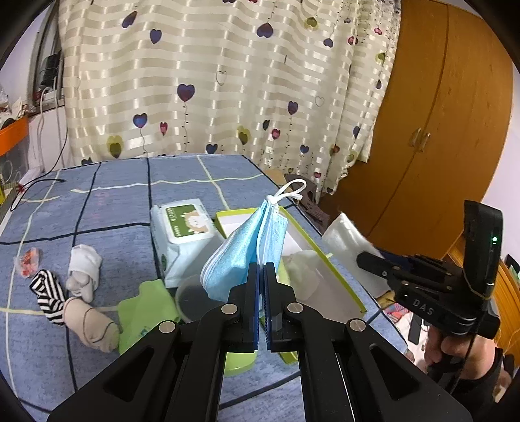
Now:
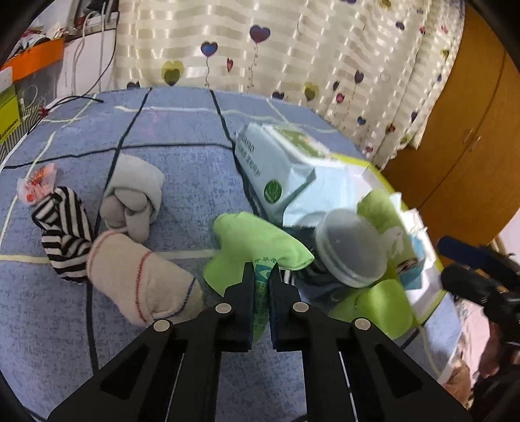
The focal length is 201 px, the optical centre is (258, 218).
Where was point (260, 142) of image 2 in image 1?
[157, 224]
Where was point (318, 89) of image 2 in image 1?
[249, 132]
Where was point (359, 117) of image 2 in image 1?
[302, 146]
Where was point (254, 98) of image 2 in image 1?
[186, 158]
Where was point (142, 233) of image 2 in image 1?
[89, 297]
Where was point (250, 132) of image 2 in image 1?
[153, 215]
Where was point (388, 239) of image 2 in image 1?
hidden
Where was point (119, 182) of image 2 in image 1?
[73, 268]
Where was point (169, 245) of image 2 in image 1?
[106, 302]
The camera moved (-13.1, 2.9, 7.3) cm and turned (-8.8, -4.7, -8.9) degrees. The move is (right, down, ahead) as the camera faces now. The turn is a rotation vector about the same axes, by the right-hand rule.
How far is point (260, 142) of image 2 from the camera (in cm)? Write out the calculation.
Match in image 1: (157, 224)
Lens distortion: too large to triangulate
Depth by eye ≈ 21.7 cm
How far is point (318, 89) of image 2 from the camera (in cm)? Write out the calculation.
Match in image 1: (249, 132)
Lens distortion: too large to triangulate
Depth by eye ≈ 58.8 cm
